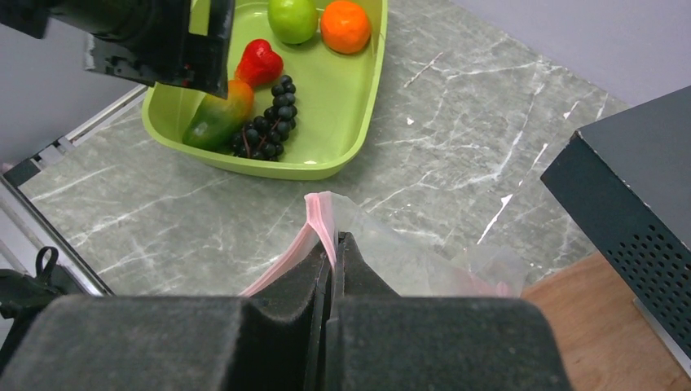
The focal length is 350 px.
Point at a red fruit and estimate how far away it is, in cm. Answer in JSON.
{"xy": [260, 67], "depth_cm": 50.5}
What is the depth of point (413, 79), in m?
0.568
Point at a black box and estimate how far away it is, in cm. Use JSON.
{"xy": [618, 175], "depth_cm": 16.7}
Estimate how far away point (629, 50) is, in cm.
52.3
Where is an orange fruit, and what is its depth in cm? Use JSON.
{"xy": [346, 28], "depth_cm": 53.7}
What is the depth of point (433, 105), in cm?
54.8
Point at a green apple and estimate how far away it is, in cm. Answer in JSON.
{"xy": [296, 30], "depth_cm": 53.4}
